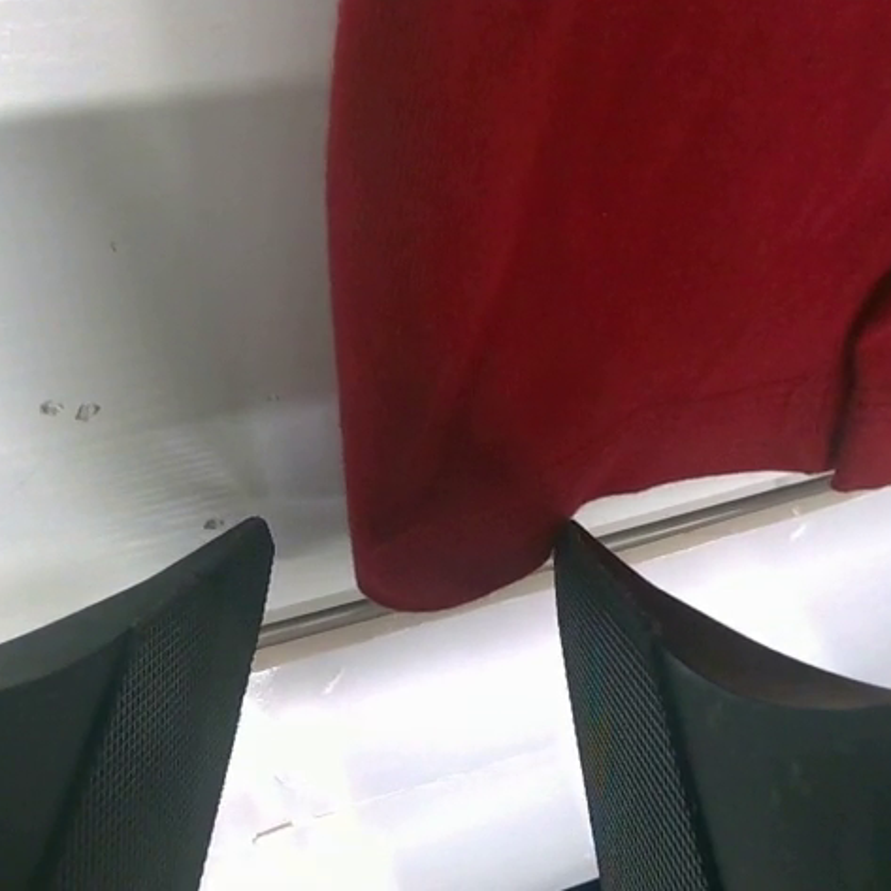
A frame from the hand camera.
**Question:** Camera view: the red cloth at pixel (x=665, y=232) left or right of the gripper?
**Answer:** right

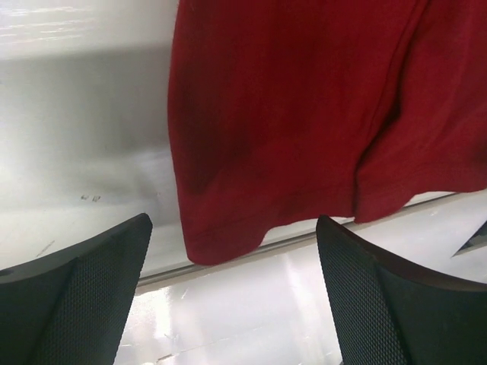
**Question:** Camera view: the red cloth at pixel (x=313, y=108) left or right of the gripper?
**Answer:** right

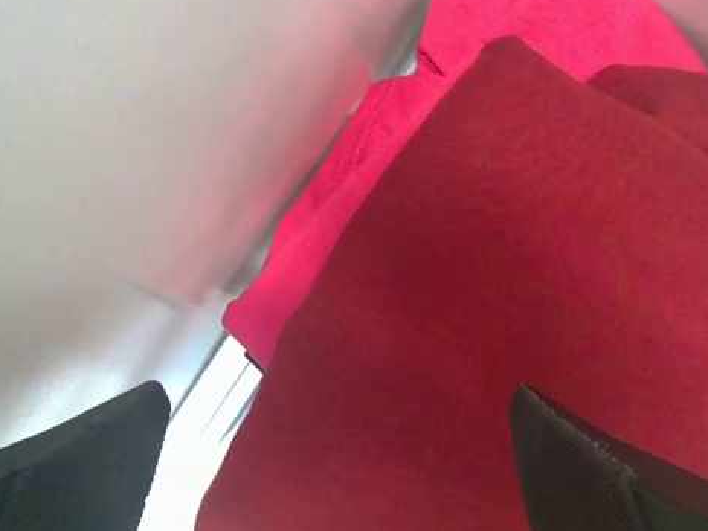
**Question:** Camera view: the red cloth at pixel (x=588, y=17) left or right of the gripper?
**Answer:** right

